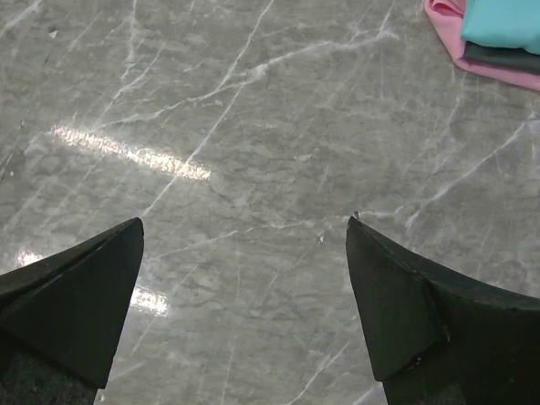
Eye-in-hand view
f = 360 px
> Would the gripper still be short of the cloth at (445,1) after advancing 20 centimetres in the direction it points? (Y/N)
Y
> If you want to line up with the cloth at (445,1), is it a left or a right move? Tell me briefly.
Right, judging by the image.
